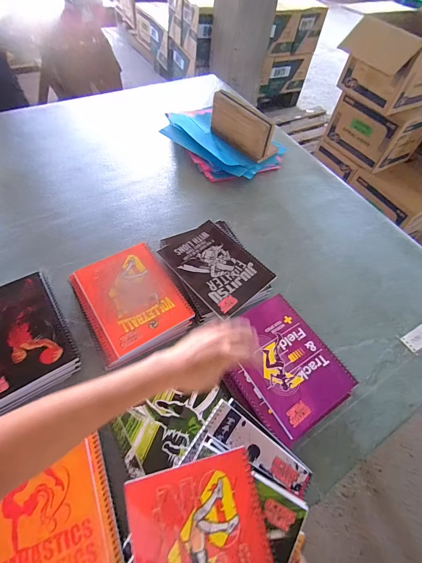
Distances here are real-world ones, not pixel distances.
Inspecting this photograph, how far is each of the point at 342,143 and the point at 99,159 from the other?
5.233 ft

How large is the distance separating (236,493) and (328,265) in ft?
1.62

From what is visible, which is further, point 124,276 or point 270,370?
point 124,276

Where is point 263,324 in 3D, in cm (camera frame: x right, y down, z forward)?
(9.3, 7.6, 50.4)

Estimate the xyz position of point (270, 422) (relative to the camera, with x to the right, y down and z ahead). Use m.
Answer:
(0.088, 0.210, 0.425)

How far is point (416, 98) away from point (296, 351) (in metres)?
1.76

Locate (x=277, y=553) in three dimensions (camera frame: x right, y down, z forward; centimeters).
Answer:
(7.5, 31.0, 32.5)

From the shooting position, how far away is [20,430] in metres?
0.26

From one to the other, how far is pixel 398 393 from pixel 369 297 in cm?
20.0

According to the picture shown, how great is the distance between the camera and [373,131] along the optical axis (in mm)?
1621

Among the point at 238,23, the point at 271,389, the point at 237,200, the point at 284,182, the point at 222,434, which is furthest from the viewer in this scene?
the point at 238,23

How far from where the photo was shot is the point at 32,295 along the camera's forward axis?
0.51m

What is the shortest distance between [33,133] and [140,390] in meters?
0.89

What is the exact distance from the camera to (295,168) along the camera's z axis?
0.84 meters

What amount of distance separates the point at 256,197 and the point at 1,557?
0.77 m

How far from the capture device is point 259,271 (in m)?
0.57

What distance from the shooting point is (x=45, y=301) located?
0.51 metres

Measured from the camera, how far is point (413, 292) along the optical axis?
0.64 meters

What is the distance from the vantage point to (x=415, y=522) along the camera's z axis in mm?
1202

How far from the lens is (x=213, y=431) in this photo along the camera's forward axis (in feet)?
1.27

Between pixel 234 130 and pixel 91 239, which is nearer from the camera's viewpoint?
pixel 91 239

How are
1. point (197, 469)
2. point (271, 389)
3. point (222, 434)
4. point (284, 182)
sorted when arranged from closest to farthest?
point (197, 469) < point (222, 434) < point (271, 389) < point (284, 182)

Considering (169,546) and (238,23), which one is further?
(238,23)
